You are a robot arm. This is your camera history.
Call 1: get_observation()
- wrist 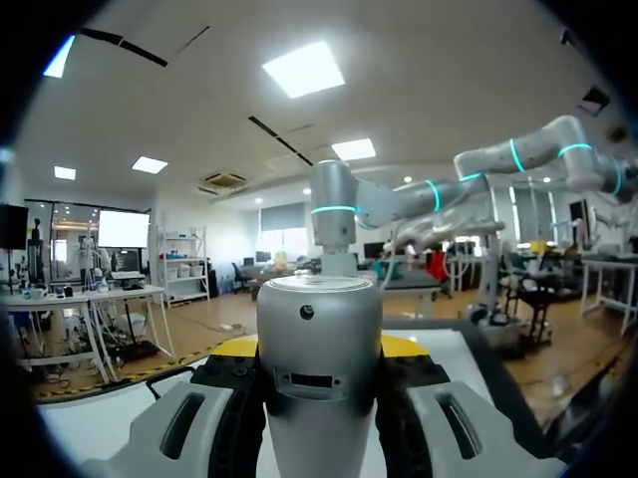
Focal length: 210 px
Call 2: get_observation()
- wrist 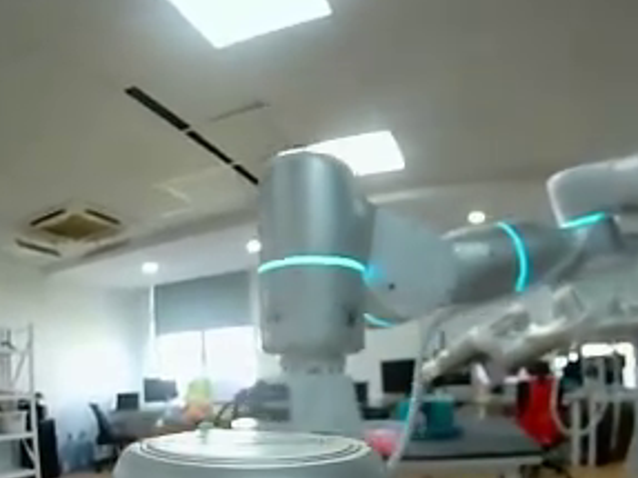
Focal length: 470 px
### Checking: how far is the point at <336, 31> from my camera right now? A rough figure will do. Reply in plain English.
The point at <336, 31> has a depth from the camera of 2.2 meters.

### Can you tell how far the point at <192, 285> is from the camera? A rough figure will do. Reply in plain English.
Looking through the camera, the point at <192, 285> is about 5.8 meters away.

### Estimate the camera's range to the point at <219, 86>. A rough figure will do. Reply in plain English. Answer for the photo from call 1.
The image puts the point at <219, 86> at a depth of 1.4 meters.

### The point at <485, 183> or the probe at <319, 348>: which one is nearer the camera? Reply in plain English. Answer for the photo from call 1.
Between the point at <485, 183> and the probe at <319, 348>, the lens is nearest to the probe at <319, 348>.

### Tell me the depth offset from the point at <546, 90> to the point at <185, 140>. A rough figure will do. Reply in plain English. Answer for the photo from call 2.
Behind the point at <546, 90>, at a greater camera distance, sits the point at <185, 140>, by 0.4 meters.

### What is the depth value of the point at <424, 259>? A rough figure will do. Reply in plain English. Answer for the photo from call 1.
The point at <424, 259> appears at a camera distance of 4.4 meters.

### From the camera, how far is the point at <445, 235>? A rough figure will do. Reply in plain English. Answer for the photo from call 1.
The z-distance from the camera to the point at <445, 235> is 1.3 meters.

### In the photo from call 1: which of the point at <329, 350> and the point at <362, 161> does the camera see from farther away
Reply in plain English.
For the point at <329, 350> versus the point at <362, 161>, the deeper object is the point at <362, 161>.

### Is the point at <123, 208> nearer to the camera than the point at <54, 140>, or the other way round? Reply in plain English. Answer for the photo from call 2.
Of the two, the point at <54, 140> and the point at <123, 208>, the one nearest the camera is the point at <54, 140>.

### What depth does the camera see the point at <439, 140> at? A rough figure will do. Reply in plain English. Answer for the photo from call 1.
Relative to the camera, the point at <439, 140> sits at a depth of 2.6 meters.

